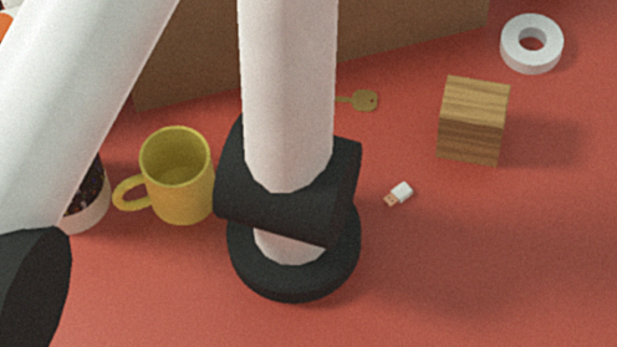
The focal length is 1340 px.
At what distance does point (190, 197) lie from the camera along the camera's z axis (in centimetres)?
134.3

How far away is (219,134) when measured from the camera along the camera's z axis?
1442mm

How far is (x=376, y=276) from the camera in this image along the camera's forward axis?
1.356 m

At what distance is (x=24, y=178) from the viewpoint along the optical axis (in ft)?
2.577

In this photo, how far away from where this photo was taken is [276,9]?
3.312 feet

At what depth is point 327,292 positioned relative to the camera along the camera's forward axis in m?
1.338

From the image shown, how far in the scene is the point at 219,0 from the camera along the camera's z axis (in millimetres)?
1326

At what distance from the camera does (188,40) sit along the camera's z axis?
1.370m

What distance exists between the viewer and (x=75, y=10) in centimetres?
78.1
